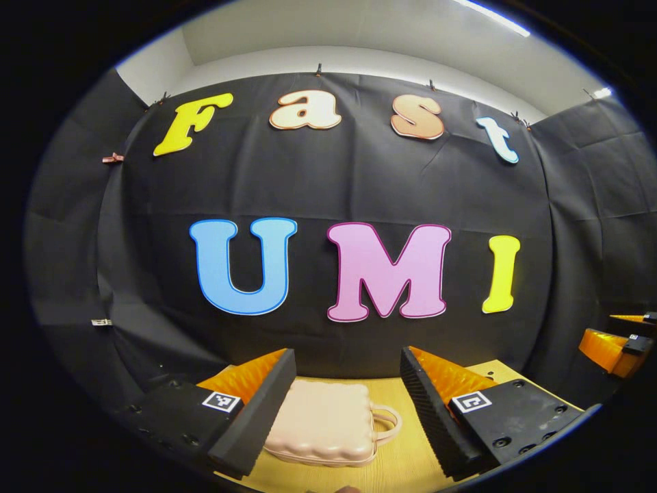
> Tell me if the point at 504,184 is beyond 100 cm from the camera.
[a] No
[b] Yes
[a] No
> Let me know the depth of the point at 502,156.
[a] 58.2 cm
[b] 40.3 cm
[a] 58.2 cm
> How far are the point at 261,177 and the point at 502,156 from each other?
[a] 48.7 cm
[b] 154.9 cm
[c] 86.9 cm
[c] 86.9 cm
> Is it more than 120 cm from the camera to the point at 397,317?
[a] Yes
[b] No
[b] No
> Need depth of the point at 396,401 from the camera.
[a] 103.5 cm
[b] 13.0 cm
[c] 51.9 cm
[d] 26.0 cm
[c] 51.9 cm
> depth of the point at 413,105
[a] 93.0 cm
[b] 60.7 cm
[c] 39.6 cm
[b] 60.7 cm
